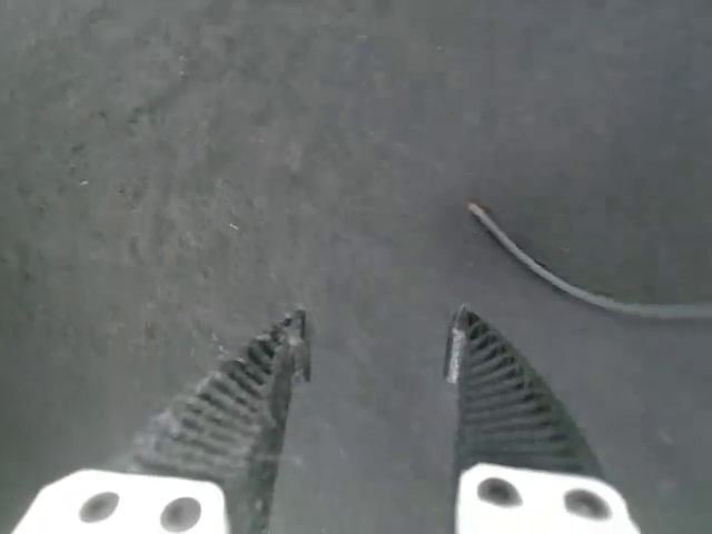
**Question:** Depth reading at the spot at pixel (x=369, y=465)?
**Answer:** 7.9 inches.

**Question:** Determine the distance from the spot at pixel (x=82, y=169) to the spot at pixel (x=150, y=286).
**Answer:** 1.8 inches.

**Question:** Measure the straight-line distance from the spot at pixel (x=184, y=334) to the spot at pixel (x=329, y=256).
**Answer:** 2.4 inches.

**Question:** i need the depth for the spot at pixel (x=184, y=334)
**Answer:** 7.4 inches.

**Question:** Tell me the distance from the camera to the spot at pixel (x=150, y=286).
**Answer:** 7.2 inches.

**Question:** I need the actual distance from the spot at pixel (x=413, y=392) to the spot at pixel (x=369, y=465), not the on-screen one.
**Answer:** 1.4 inches.

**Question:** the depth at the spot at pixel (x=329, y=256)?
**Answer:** 7.0 inches.

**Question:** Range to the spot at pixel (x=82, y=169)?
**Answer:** 6.8 inches.

